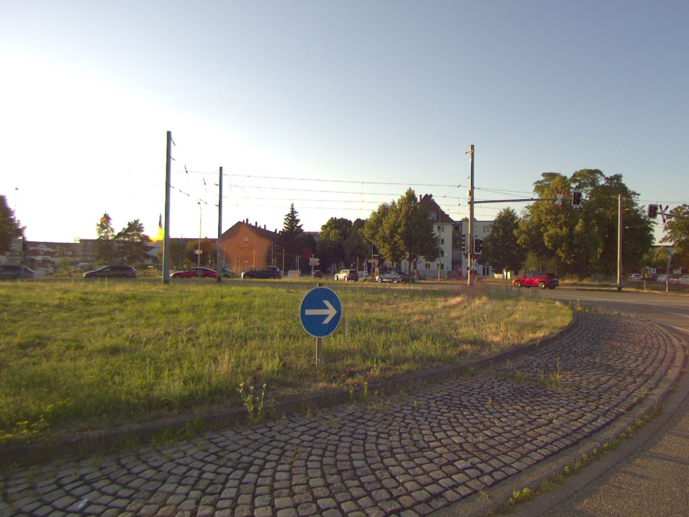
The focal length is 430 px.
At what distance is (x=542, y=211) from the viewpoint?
44263 millimetres

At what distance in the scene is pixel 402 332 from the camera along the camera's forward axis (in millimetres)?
7263

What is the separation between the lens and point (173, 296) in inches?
481

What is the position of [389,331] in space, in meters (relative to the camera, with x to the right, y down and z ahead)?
(0.78, 1.21, 7.33)

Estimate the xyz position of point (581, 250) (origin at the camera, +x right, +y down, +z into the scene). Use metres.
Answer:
(30.15, -0.98, 52.80)

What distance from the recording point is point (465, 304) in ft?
42.7

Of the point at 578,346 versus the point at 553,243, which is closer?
the point at 578,346

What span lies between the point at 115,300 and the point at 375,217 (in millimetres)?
58765

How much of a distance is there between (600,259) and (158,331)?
6389 centimetres

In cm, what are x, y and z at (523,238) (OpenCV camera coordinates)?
(1997, -210, 4660)

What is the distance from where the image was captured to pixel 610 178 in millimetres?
49405

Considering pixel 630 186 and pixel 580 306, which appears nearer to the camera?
pixel 580 306

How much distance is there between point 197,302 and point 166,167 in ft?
55.1

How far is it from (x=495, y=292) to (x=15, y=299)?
16.0m

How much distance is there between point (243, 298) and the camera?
12008mm

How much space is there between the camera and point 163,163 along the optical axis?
25153 mm

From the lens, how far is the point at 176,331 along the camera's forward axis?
687cm

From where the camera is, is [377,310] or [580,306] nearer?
[377,310]

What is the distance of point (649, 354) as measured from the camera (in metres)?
6.68

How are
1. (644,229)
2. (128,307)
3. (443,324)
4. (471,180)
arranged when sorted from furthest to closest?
1. (644,229)
2. (471,180)
3. (128,307)
4. (443,324)

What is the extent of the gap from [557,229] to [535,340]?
4012 cm

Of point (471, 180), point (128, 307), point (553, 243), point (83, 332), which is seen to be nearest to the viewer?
point (83, 332)

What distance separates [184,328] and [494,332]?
5.45m
